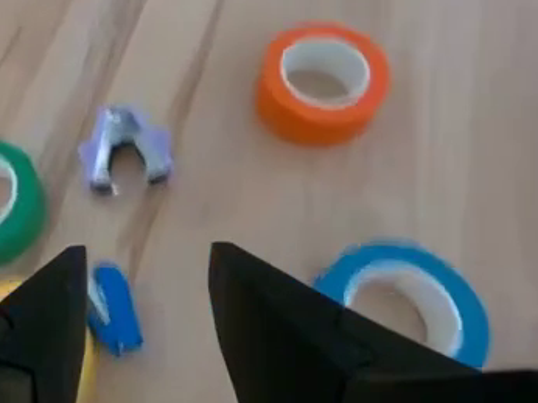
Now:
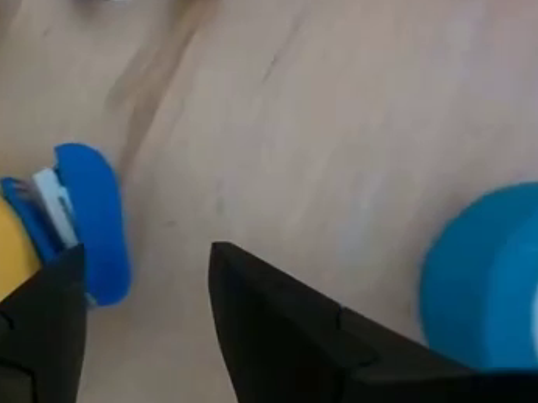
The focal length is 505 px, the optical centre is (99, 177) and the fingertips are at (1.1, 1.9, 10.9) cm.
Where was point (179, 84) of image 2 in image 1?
[154, 234]
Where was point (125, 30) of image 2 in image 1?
[122, 209]
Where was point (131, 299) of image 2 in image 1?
[144, 353]
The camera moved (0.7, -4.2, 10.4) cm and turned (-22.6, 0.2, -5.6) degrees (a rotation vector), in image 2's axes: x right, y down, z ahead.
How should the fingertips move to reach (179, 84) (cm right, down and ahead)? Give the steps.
In image 1: (154, 234)
Lens distortion: small
With the camera's turn undone = (154, 234) rotated by (22.6, -0.2, 5.6) degrees = (158, 36)
Shift in y = 36 - 84 = -48 px
Pixels from centre = 36 - 177 = -141 px
Depth = (focal length * move down - pixels from centre * move ahead) / shift = (505 * (-4.2) - (-141) * 10.4) / (-48) = (-2121 - (-1466.4)) / (-48) = -654.6 / (-48) = 13.6 cm
Right of the camera = (x - centre x) * depth / focal length = (179 - 99) * 13.6 / 505 = 2.2 cm
Down from the camera = (y - centre y) * depth / focal length = (84 - 177) * 13.6 / 505 = -2.5 cm
From the fingertips = (right, down, depth) - fingertips = (2.2, -2.5, 13.6) - (1.1, 1.9, 10.9) = (1.1, -4.4, 2.7) cm
Is that point where the fingertips would close? no
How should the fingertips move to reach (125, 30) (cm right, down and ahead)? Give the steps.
In image 1: (122, 209)
Lens distortion: small
With the camera's turn undone = (122, 209) rotated by (22.6, -0.2, 5.6) degrees = (128, 6)
Shift in y = 6 - 30 = -24 px
Pixels from centre = 6 - 177 = -171 px
Depth = (focal length * move down - pixels from centre * move ahead) / shift = (505 * (-4.2) - (-171) * 10.4) / (-24) = (-2121 - (-1778.4)) / (-24) = -342.6 / (-24) = 14.3 cm
Right of the camera = (x - centre x) * depth / focal length = (125 - 99) * 14.3 / 505 = 0.7 cm
Down from the camera = (y - centre y) * depth / focal length = (30 - 177) * 14.3 / 505 = -4.2 cm
From the fingertips = (right, down, depth) - fingertips = (0.7, -4.2, 14.3) - (1.1, 1.9, 10.9) = (-0.4, -6.1, 3.4) cm
Is that point where the fingertips would close? no
